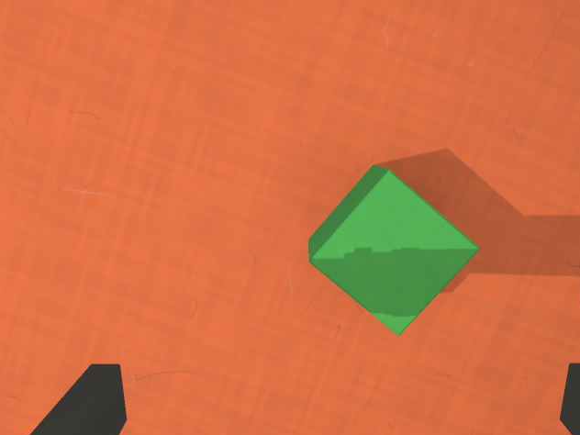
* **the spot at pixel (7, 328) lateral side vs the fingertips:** left
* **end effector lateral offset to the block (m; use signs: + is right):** 0.023
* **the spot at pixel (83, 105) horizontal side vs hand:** left
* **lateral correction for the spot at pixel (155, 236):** left
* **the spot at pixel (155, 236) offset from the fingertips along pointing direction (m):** 0.117
